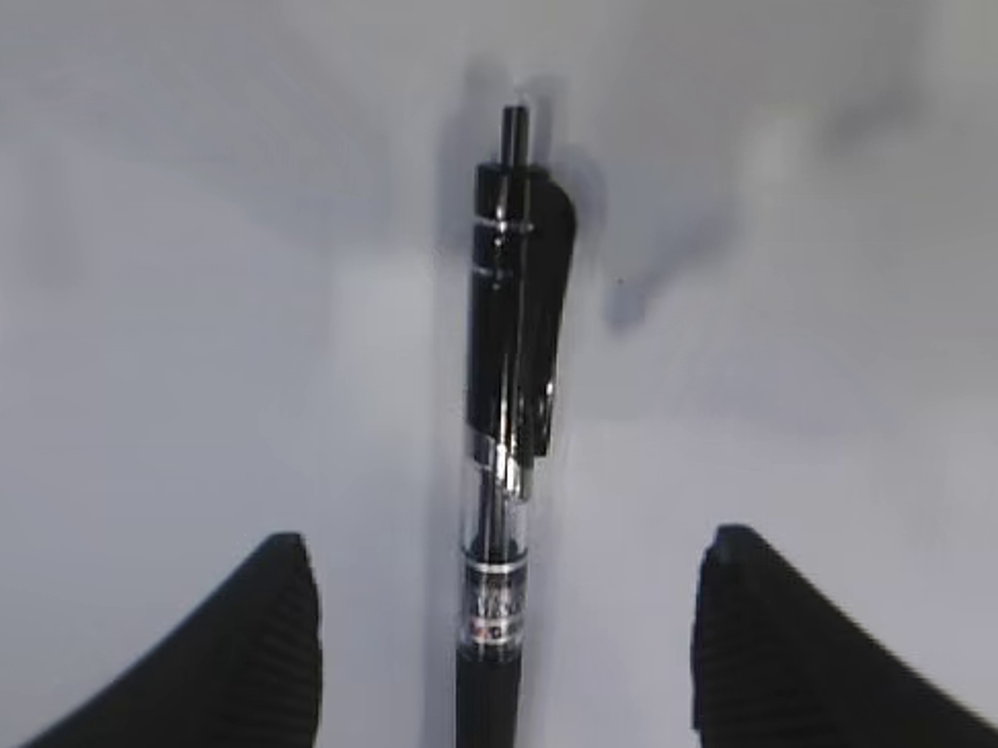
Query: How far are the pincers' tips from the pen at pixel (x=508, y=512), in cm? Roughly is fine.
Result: ~5 cm
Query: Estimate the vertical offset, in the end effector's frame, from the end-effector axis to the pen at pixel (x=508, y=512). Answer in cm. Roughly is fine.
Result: down by 2 cm
